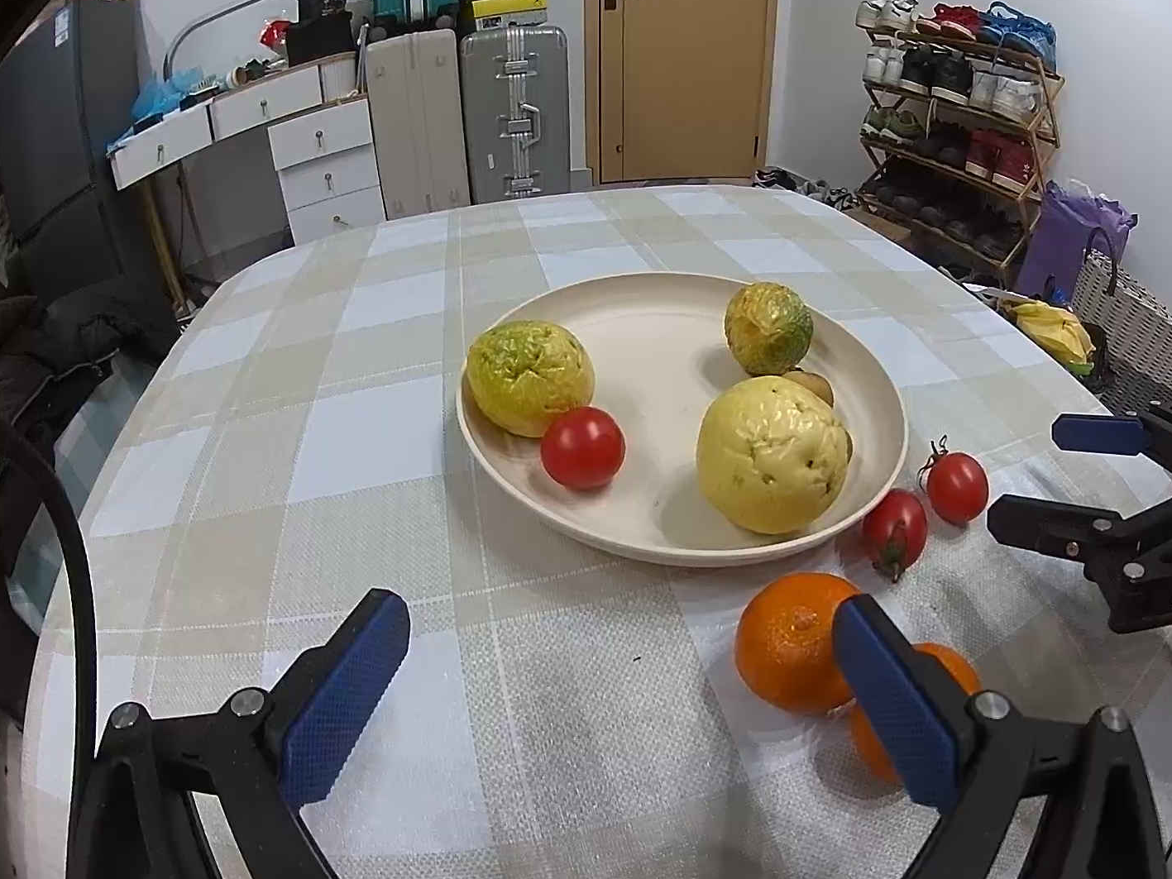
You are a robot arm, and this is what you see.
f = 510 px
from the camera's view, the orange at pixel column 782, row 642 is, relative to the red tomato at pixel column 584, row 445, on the right.
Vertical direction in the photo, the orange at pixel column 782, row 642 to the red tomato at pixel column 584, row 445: up.
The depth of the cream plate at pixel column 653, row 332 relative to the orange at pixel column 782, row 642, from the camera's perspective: farther.
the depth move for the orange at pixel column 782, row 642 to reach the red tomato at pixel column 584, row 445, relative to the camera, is farther
